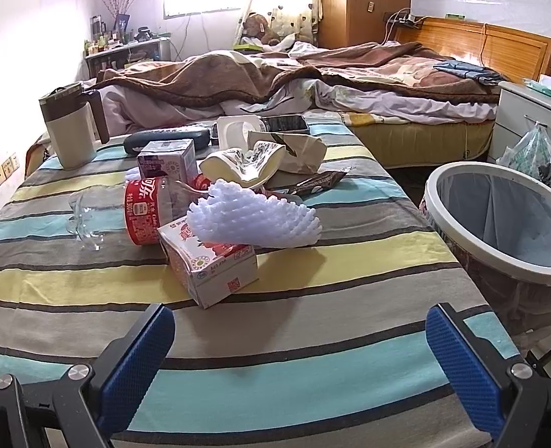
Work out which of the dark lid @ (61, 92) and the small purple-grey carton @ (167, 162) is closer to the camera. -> small purple-grey carton
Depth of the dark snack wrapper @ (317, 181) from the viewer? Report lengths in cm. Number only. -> 33.6
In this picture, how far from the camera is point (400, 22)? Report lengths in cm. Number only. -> 174.4
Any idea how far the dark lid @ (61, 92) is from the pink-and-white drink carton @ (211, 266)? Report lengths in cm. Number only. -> 41.8
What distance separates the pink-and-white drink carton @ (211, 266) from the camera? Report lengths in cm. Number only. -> 20.1
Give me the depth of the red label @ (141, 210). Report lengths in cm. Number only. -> 24.2
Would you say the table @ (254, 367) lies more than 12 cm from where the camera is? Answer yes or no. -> yes
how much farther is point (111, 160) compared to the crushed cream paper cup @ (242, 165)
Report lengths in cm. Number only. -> 15.4
